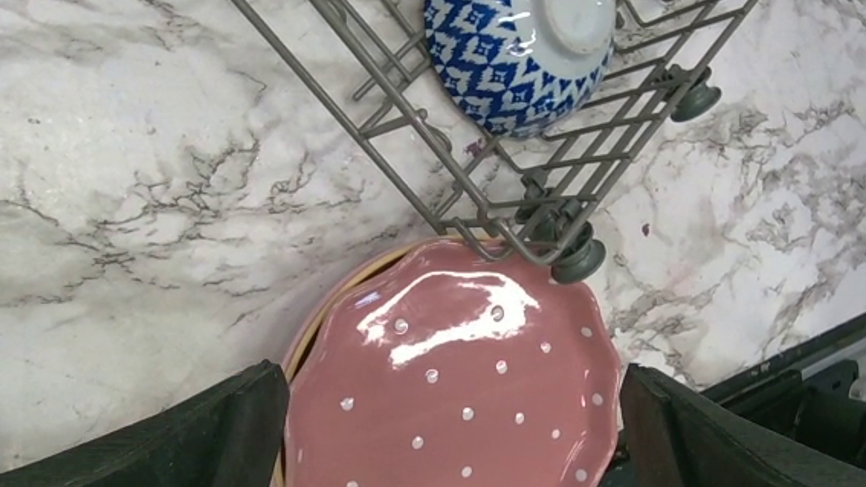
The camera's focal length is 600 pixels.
(1) Tell me the along-axis distance from the gripper's tips to the patterned bowl at (517, 0).
a: 216 millimetres
b: 143 millimetres
Solution: a
(2) Where does the patterned bowl at (517, 0) sit, left or right, with respect to the gripper?
a: right
b: left
Solution: a
(3) How far ahead of the fingertips is the pink plate at (452, 420), measured along the gripper's pointing direction?
a: 42 millimetres
b: 77 millimetres
Solution: b
(4) How far do the fingertips need to slide left or right to match up with the pink plate at (452, 420)?
Solution: left by 8 millimetres
